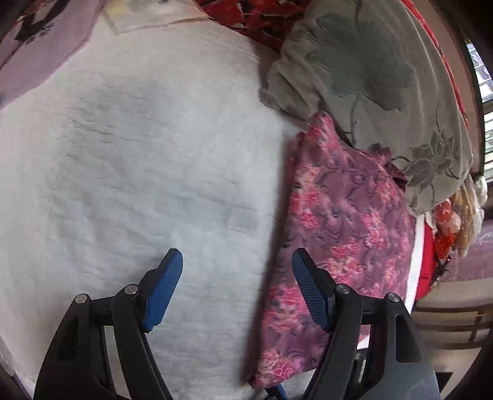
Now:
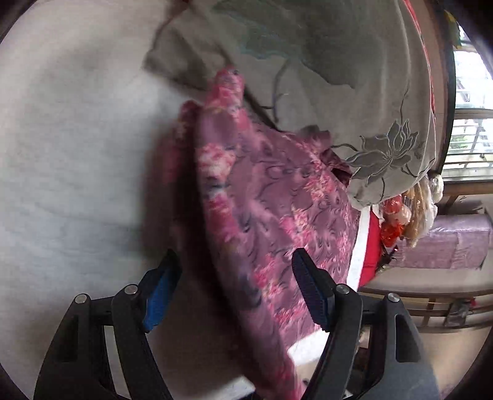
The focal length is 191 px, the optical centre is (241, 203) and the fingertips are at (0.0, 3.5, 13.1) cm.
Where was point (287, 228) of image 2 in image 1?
[366, 222]
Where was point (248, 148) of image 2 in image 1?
[339, 162]
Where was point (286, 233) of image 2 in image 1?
[365, 225]
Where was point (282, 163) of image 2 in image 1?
[361, 172]
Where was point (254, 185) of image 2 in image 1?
[344, 188]
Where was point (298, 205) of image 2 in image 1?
[373, 205]
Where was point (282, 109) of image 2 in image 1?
[356, 133]
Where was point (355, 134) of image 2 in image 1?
[406, 147]
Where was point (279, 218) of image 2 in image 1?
[360, 213]
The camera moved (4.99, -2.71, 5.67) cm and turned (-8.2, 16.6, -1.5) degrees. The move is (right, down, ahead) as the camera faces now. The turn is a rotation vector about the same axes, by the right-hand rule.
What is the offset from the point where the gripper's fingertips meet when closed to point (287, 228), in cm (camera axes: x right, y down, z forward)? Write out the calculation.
In image 1: (366, 222)
Lens distortion: too large to triangulate
Depth ≈ 17.7 cm
Right of the camera ≈ 4.4 cm
Down from the camera ≈ 2.4 cm
From the fingertips = (right, down, depth) - fingertips = (4.4, 2.4, 17.7) - (0.0, 3.5, 13.1) = (4.4, -1.1, 4.6) cm
If I closed now, would that point be between the fingertips? no
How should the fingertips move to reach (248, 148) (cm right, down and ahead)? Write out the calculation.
In image 1: (339, 162)
Lens distortion: too large to triangulate
Depth ≈ 14.4 cm
Right of the camera ≈ 0.6 cm
Down from the camera ≈ -4.3 cm
From the fingertips = (right, down, depth) - fingertips = (0.6, -4.3, 14.4) - (0.0, 3.5, 13.1) = (0.6, -7.8, 1.3) cm
If I closed now, would that point be between the fingertips? no
